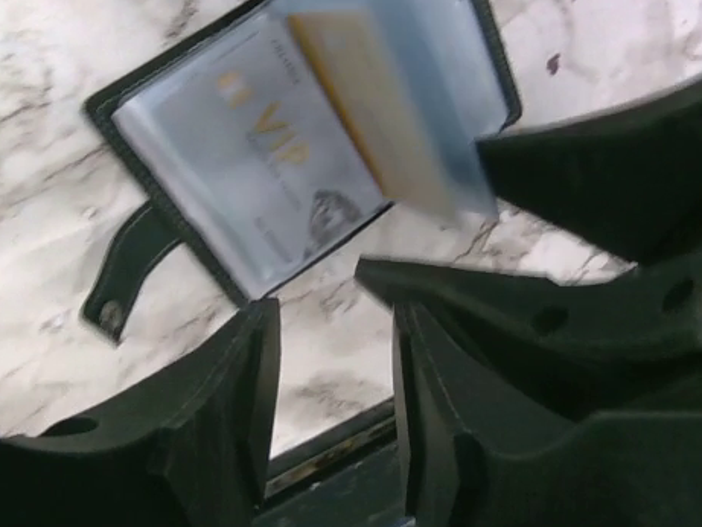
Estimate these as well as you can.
How much farther the spot at (297,309) is than the holder at pixel (312,125) from the camera: 4 cm.
The scene depth at the spot at (652,475) is 3 cm.
Seen from the camera, the yellowish credit card at pixel (375,111) lies at a depth of 22 cm.
The image puts the spot at (349,86) at a depth of 22 cm.
From the yellowish credit card at pixel (375,111) to the spot at (232,448) it is 15 cm.
Measured from the camera, the spot at (198,323) is 25 cm away.
